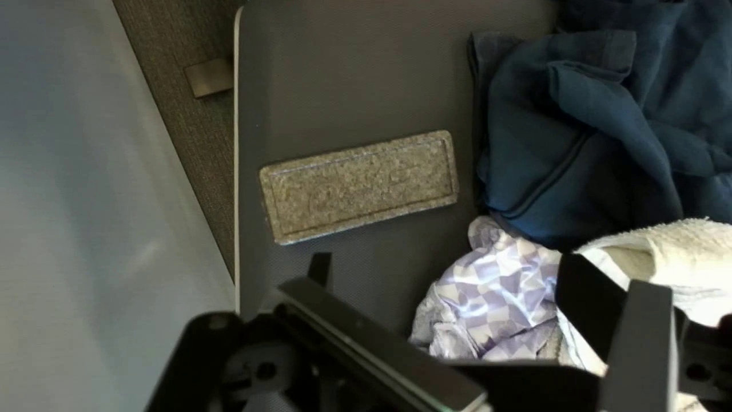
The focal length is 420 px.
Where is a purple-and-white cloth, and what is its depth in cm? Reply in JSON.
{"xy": [486, 311], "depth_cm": 28.1}
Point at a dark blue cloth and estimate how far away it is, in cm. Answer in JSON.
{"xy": [606, 161], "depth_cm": 25.3}
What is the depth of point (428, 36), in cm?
29.0
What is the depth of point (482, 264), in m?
0.273
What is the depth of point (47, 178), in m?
0.480
